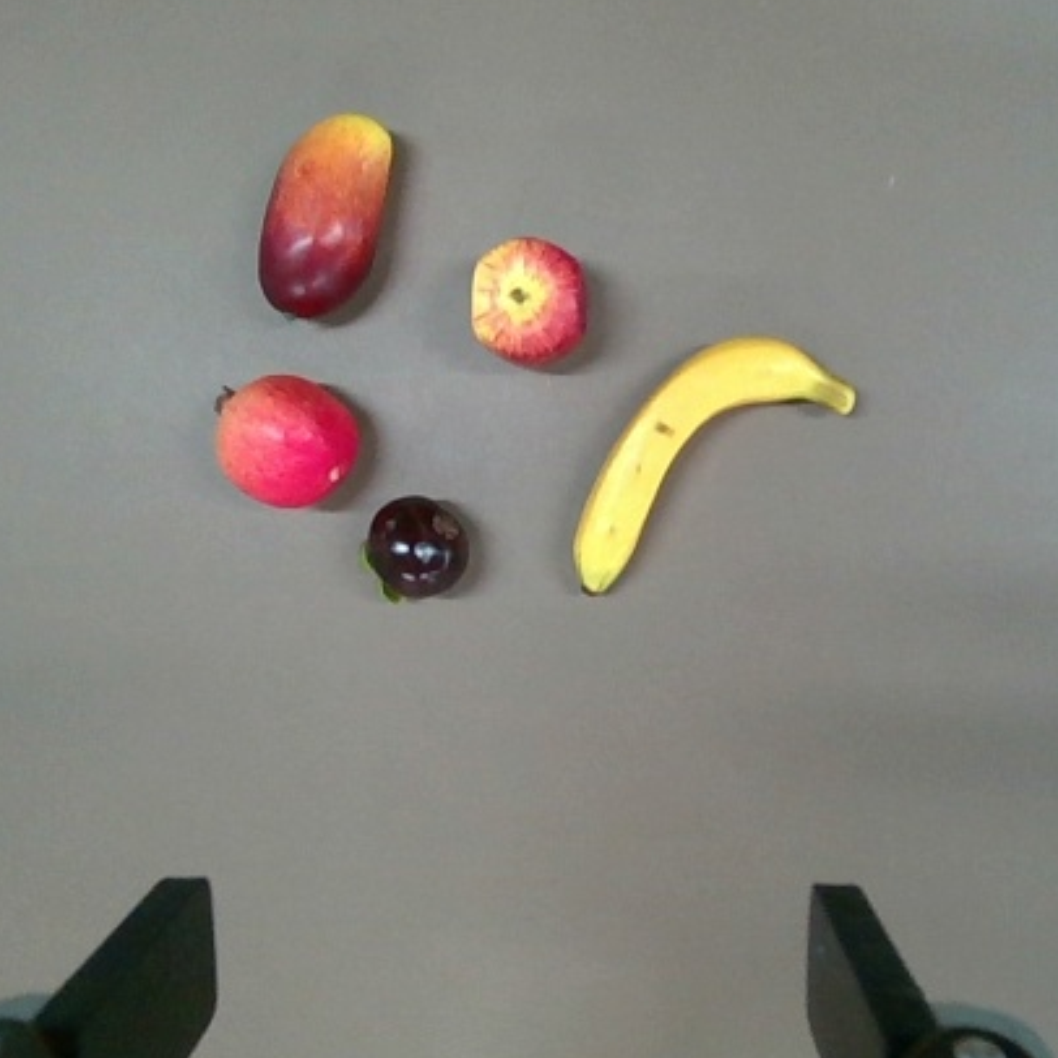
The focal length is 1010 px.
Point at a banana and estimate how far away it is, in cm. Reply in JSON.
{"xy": [741, 371], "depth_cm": 57.0}
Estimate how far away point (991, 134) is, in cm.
57.9
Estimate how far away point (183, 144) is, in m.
0.63
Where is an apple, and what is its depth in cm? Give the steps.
Location: (527, 280)
Opposite edges: (529, 238), (529, 366)
Size in pixels = 366 − 238 = 128 px
Actual size ≈ 6.9 cm
Depth = focal length × actual size ÷ size in pixels = 1010 × 6.9 ÷ 128 = 54.4 cm
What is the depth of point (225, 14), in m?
0.62
